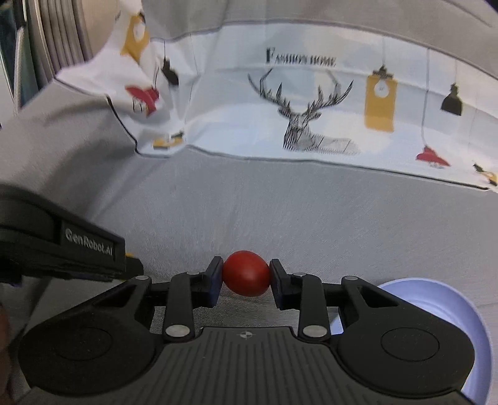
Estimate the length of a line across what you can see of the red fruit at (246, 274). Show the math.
True span ≈ 2.7 cm
Endpoints: (246, 250), (246, 296)
Span in pixels = 296 - 250 = 46 px
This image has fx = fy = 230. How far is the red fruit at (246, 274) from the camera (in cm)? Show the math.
Distance = focal length * true span / span in pixels = 230 * 2.7 / 46 = 13.5 cm
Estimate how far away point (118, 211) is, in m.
0.28
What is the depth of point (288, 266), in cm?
22.2
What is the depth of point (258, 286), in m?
0.13
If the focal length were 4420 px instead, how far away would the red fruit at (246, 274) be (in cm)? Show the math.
Distance = focal length * true span / span in pixels = 4420 * 2.7 / 46 = 259.4 cm
